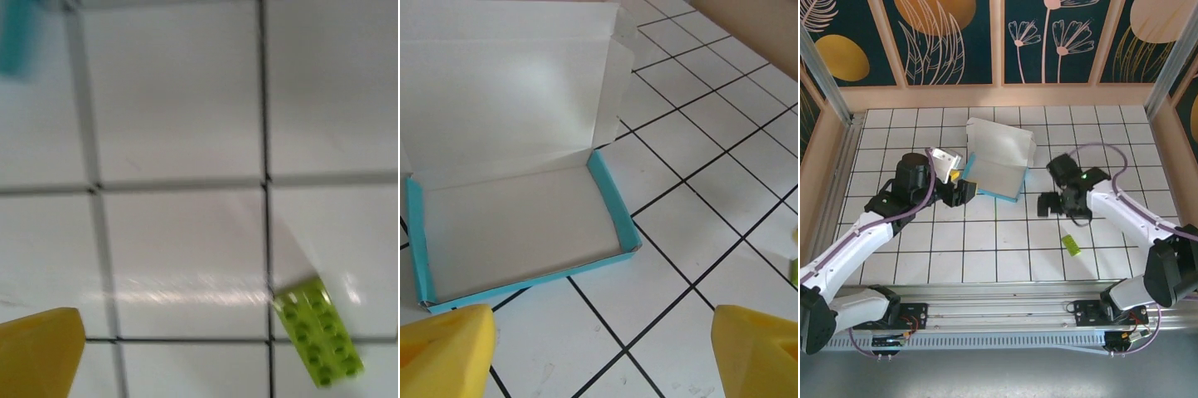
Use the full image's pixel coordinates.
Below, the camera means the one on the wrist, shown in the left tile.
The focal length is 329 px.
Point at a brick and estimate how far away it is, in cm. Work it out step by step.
Location: (319, 331)
Edges: (291, 282), (341, 379)
Apparent size = sqrt((341 - 291)^2 + (379 - 282)^2) = 109 px
Actual size ≈ 6.5 cm
Depth = focal length * actual size / apparent size = 329 * 6.5 / 109 = 19.6 cm
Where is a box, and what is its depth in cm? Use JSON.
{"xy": [16, 37], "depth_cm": 17.1}
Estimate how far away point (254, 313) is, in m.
0.200
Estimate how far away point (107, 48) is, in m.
0.173
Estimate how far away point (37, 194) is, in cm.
19.3
